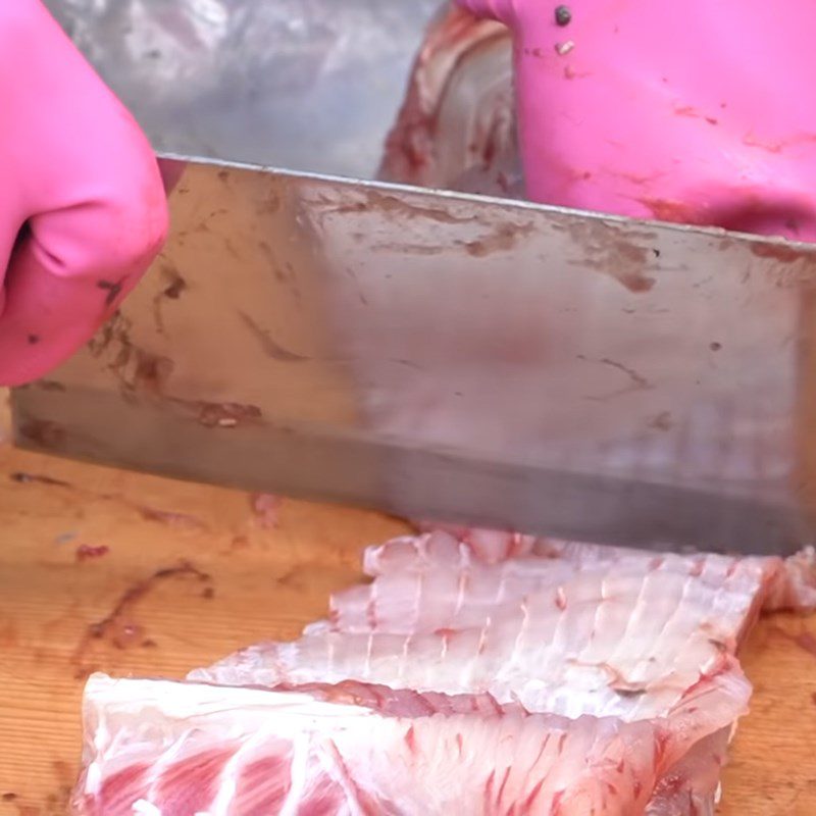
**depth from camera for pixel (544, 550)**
Close to 23.9 in.

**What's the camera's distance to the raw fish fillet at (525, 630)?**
Roughly 22.2 in from the viewpoint.

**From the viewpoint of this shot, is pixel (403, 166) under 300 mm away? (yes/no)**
No

